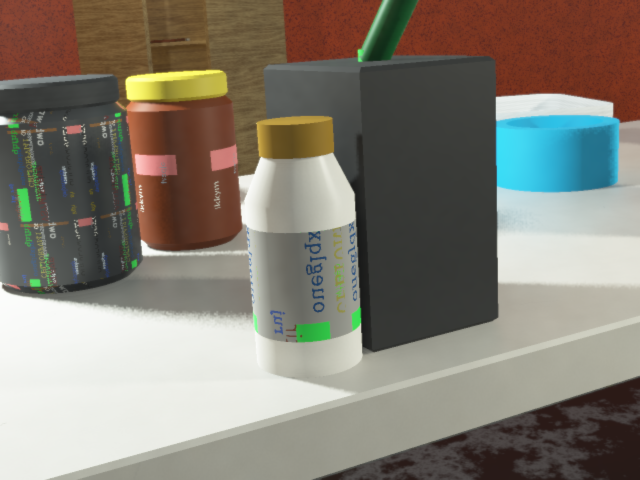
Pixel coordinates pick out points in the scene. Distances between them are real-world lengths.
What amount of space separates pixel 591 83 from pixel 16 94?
12.688 ft

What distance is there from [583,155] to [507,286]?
0.850ft

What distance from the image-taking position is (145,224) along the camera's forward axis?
1.876 ft

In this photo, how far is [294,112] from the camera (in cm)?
40.0

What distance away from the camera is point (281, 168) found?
0.34m

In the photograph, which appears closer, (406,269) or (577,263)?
(406,269)

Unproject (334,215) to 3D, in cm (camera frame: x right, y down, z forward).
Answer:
(0.6, -0.9, 34.4)

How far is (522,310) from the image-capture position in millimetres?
419

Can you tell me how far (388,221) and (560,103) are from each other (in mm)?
595

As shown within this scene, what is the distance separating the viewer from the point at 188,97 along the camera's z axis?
54.7 centimetres

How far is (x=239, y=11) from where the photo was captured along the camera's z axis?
8.158 ft

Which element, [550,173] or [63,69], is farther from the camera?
[63,69]

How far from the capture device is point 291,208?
1.110 ft

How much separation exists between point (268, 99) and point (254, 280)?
104mm

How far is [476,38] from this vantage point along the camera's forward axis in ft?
12.52

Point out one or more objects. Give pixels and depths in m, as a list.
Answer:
- bottle [303, 252]: 0.342 m

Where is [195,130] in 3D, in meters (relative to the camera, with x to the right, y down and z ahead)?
(-0.077, -0.068, 0.550)

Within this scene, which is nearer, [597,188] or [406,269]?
[406,269]
